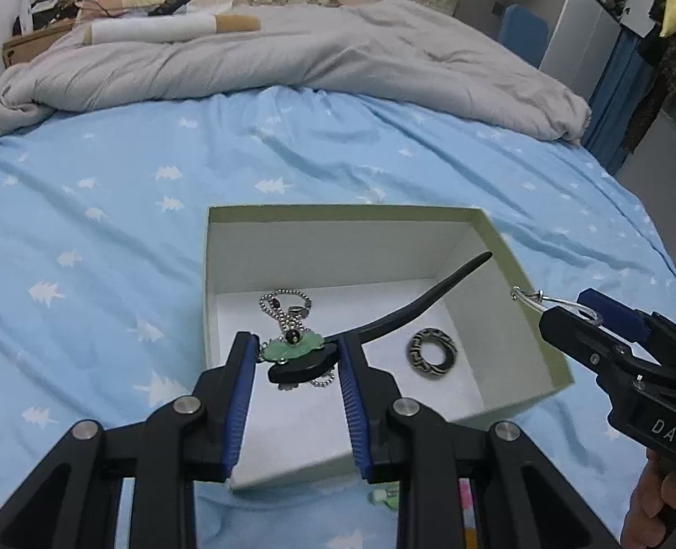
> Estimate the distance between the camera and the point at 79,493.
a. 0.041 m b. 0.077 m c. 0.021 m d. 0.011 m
a. 0.041 m
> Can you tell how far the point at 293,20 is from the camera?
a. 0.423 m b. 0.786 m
b. 0.786 m
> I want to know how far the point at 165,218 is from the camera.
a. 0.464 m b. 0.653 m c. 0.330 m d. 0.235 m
c. 0.330 m
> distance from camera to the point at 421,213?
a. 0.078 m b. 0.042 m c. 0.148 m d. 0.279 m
d. 0.279 m
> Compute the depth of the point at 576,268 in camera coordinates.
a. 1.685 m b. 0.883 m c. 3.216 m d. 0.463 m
d. 0.463 m
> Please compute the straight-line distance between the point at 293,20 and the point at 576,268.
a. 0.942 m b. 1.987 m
a. 0.942 m
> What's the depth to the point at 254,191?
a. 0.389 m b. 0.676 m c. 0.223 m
a. 0.389 m
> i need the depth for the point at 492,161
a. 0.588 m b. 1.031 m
a. 0.588 m
